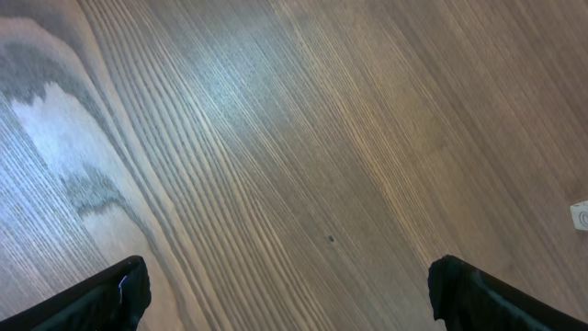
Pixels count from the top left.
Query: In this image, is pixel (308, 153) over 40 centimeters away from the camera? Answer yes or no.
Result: No.
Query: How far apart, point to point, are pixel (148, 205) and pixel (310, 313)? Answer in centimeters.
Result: Around 19.7 centimeters.
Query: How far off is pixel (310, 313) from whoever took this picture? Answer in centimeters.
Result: 30.7 centimeters.
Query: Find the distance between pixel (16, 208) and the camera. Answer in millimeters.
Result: Approximately 272 millimeters.
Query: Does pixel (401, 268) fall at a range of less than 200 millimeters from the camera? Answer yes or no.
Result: No.
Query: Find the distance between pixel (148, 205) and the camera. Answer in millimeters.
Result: Somewhere near 291 millimeters.
